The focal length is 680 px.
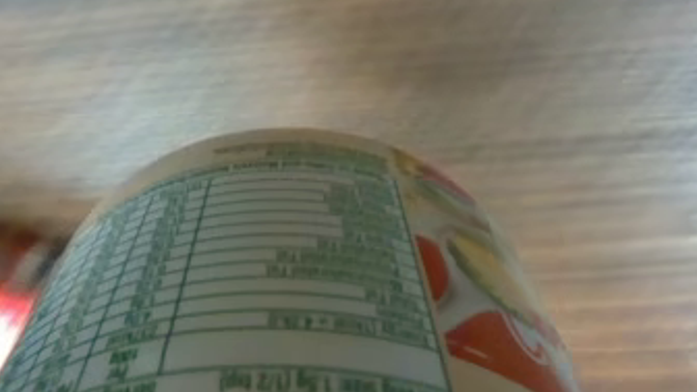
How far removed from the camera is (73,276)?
0.076 m

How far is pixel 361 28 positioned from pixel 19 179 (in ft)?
0.293

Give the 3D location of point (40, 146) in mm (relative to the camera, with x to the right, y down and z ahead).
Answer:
(-71, -11, 148)

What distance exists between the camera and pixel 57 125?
14.5cm

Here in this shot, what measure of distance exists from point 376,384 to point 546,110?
96 millimetres

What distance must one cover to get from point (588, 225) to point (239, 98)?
0.083 m

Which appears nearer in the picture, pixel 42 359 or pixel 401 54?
pixel 42 359

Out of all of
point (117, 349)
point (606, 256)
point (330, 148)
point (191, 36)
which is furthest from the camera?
point (606, 256)

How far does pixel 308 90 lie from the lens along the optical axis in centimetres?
13.8

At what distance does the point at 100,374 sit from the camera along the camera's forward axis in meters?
0.059

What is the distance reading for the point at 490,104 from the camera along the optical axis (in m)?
0.139

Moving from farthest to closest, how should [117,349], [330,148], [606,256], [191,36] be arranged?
[606,256] > [191,36] > [330,148] > [117,349]

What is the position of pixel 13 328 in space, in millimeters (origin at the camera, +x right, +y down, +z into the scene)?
(-77, 30, 149)

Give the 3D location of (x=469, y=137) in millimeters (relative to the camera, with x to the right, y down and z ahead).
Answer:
(25, -12, 144)

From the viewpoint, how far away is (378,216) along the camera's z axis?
0.077 m

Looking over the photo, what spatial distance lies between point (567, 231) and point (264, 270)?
0.108 metres

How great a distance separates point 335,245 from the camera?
0.071 m

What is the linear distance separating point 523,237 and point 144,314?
0.112 meters

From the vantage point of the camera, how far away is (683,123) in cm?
14.1

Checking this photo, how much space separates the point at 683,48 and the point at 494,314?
0.086 m

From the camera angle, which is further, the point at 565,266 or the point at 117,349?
the point at 565,266

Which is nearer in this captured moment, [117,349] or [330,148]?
[117,349]

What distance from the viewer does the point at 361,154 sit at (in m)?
0.088
